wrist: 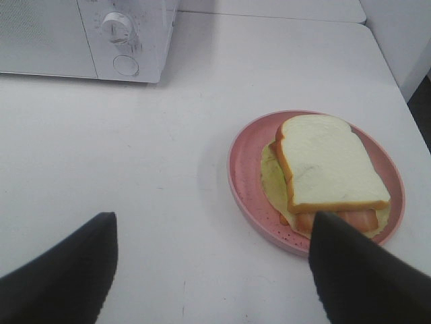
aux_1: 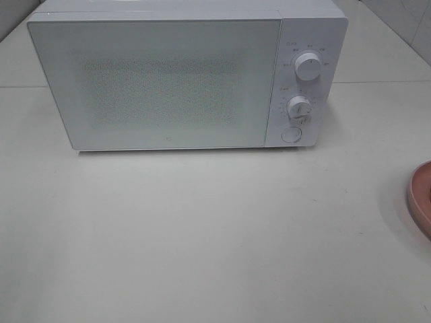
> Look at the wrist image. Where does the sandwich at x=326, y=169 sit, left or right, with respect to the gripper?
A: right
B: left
A: right
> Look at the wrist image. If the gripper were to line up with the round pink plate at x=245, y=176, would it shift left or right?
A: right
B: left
A: right
